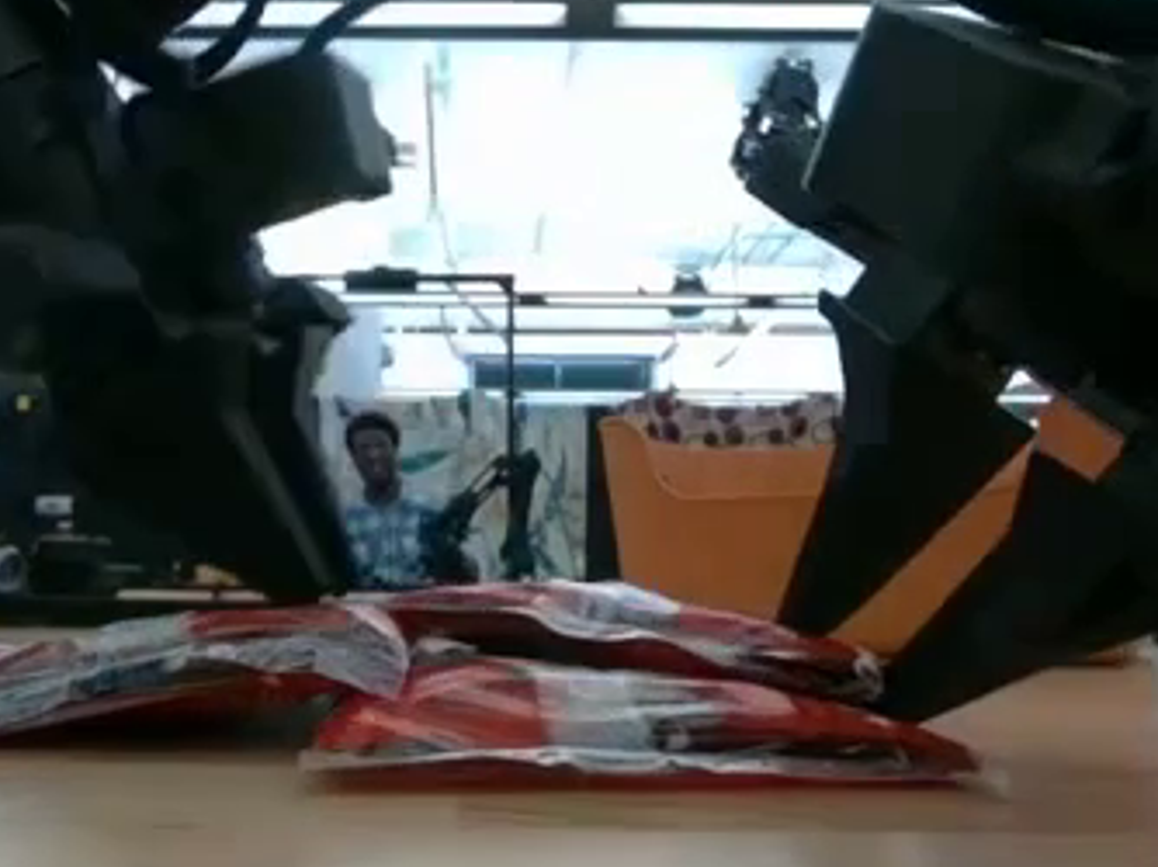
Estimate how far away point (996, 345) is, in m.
0.235
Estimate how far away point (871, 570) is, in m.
0.259
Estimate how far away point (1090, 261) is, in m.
0.152
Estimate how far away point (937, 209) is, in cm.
16.5
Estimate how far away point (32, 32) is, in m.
0.296
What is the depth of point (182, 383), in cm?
27.3
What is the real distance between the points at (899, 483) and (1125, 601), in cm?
5.0
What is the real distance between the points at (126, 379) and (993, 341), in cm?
19.0
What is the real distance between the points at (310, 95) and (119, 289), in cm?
7.8
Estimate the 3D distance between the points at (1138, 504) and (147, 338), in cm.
20.3
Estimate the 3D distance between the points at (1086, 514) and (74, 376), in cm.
20.9
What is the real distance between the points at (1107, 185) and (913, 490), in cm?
11.3
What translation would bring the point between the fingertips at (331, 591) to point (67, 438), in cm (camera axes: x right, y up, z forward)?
-5.7, 4.1, -4.0
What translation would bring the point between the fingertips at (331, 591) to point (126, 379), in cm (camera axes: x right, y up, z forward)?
-4.2, 5.4, -4.5
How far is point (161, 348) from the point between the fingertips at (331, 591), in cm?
8.4
